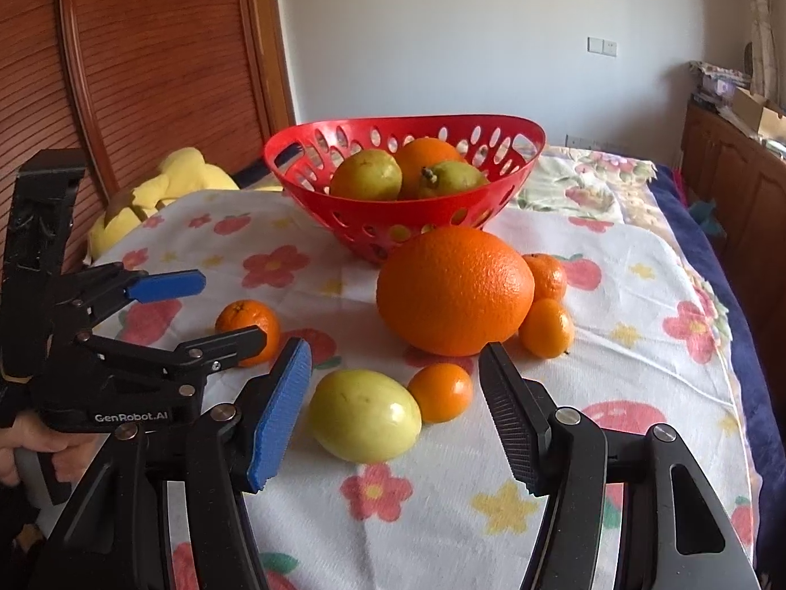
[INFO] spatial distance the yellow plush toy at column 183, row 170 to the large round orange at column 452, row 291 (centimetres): 71
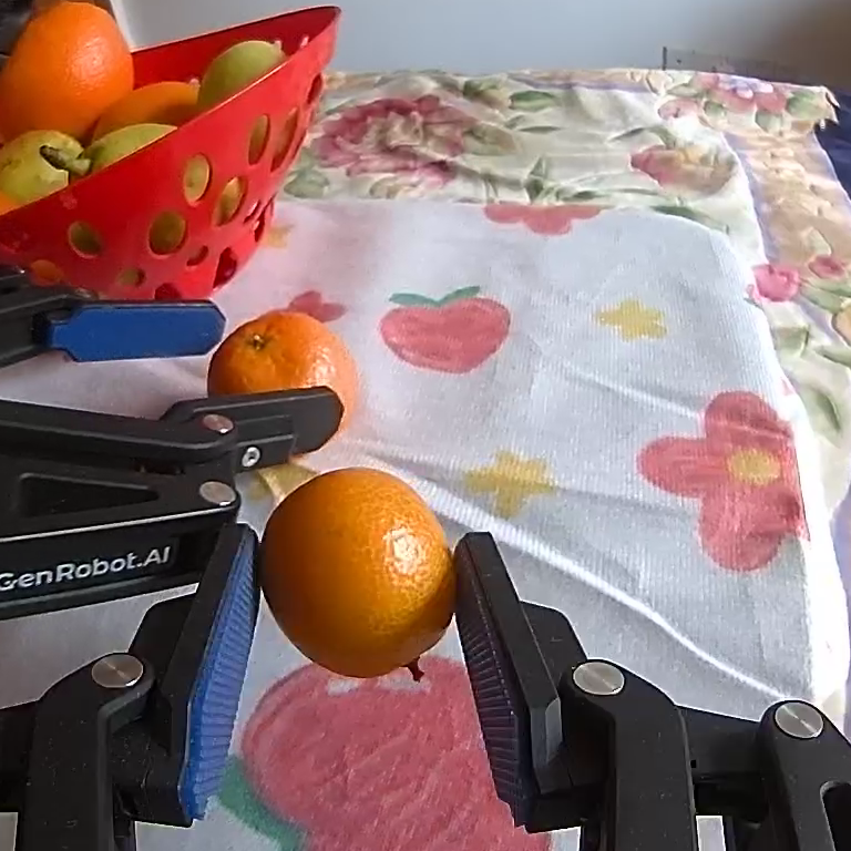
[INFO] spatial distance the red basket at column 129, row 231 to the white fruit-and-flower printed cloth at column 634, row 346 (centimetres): 18
